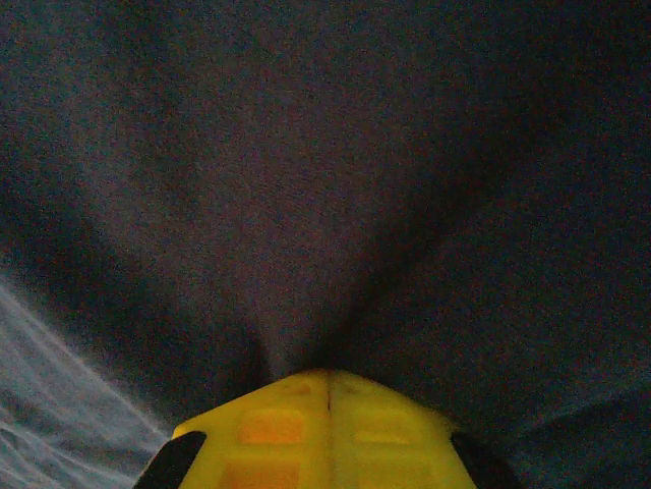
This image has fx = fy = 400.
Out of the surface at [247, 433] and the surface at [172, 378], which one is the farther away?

the surface at [172, 378]

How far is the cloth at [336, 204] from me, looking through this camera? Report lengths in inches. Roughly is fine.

about 3 inches

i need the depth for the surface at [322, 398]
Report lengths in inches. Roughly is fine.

about 3 inches

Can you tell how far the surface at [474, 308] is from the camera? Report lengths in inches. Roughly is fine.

about 3 inches

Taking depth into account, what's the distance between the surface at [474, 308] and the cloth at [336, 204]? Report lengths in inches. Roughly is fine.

about 1 inch

